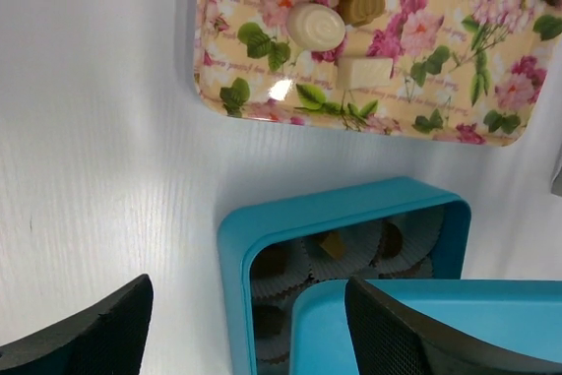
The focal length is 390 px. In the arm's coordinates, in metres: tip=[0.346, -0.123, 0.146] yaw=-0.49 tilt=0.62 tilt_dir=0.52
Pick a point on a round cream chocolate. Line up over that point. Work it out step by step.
Round cream chocolate: at (316, 27)
Going straight down, the gripper lands at: (181, 201)
Offset right in the image ≈ 0.084 m
Offset up in the image ≈ 0.107 m
Image right, in the arm's axes = (cos(yaw), sin(yaw)) = (cos(-0.49), sin(-0.49)) = (0.882, -0.471)
Image up, in the arm's axes = (-sin(yaw), cos(yaw)) = (0.471, 0.882)
Move = offset right × image right + offset up × image up = 0.084 × (0.882, -0.471) + 0.107 × (0.471, 0.882) = (0.124, 0.055) m
Target = tip + move = (0.346, -0.123) + (0.124, 0.055) = (0.470, -0.068) m
Distance to move = √(0.124² + 0.055²) = 0.136 m
Lined up before the move (within 0.02 m)? 0.136 ≥ 0.02, so no
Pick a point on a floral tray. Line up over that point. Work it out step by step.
Floral tray: at (470, 58)
Going straight down, the gripper lands at: (181, 201)
Offset right in the image ≈ 0.231 m
Offset up in the image ≈ 0.096 m
Image right, in the arm's axes = (cos(yaw), sin(yaw)) = (cos(-0.49), sin(-0.49)) = (0.882, -0.471)
Image up, in the arm's axes = (-sin(yaw), cos(yaw)) = (0.471, 0.882)
Move = offset right × image right + offset up × image up = 0.231 × (0.882, -0.471) + 0.096 × (0.471, 0.882) = (0.249, -0.024) m
Target = tip + move = (0.346, -0.123) + (0.249, -0.024) = (0.595, -0.147) m
Distance to move = √(0.249² + (-0.024)²) = 0.250 m
Lined up before the move (within 0.02 m)? 0.250 ≥ 0.02, so no
